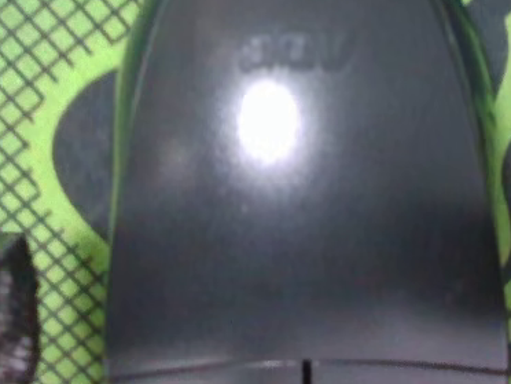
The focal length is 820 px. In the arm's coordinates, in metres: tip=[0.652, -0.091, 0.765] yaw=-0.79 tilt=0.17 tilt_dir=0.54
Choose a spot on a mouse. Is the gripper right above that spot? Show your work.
Mouse: pixel (302, 156)
Going straight down, the gripper lands at: (339, 290)
Error right in the image ≈ -0.006 m
Error up in the image ≈ 0.025 m
Image right, in the arm's axes = (cos(yaw), sin(yaw)) = (cos(-0.79), sin(-0.79)) = (0.704, -0.710)
Image up, in the arm's axes = (-sin(yaw), cos(yaw)) = (0.710, 0.704)
Move = error right * image right + error up * image up = -0.006 * (0.704, -0.710) + 0.025 * (0.710, 0.704) = (0.014, 0.022) m
Goal = tip + move = (0.652, -0.091) + (0.014, 0.022) = (0.666, -0.069) m
Length of the move = sqrt(0.014^2 + 0.022^2) = 0.026 m
Lined up (within 0.02 m)? 0.026 >= 0.02, so no
